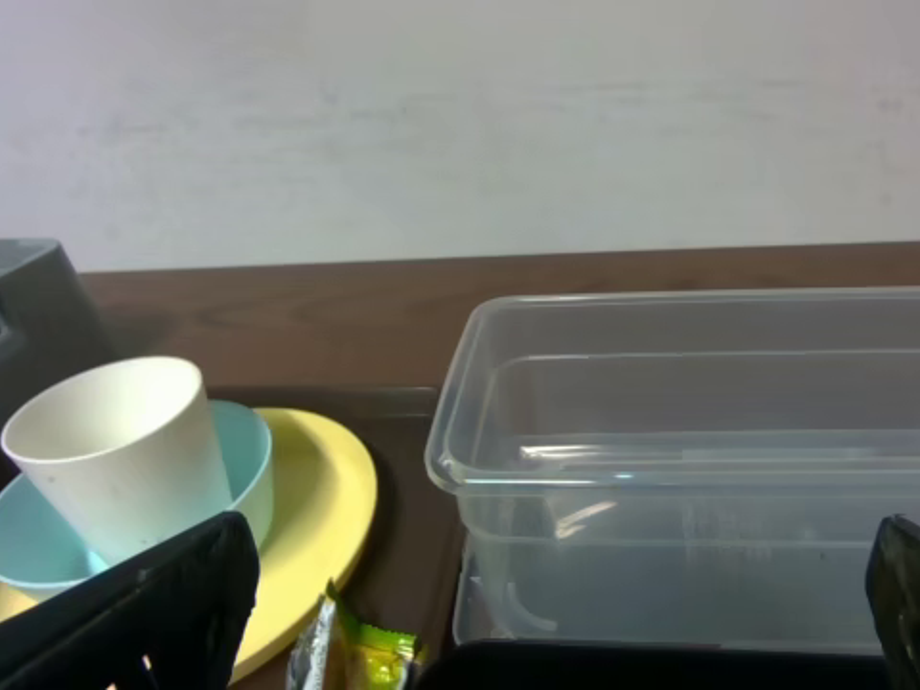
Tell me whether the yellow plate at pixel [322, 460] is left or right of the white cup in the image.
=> Right
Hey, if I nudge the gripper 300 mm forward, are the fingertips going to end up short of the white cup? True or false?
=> False
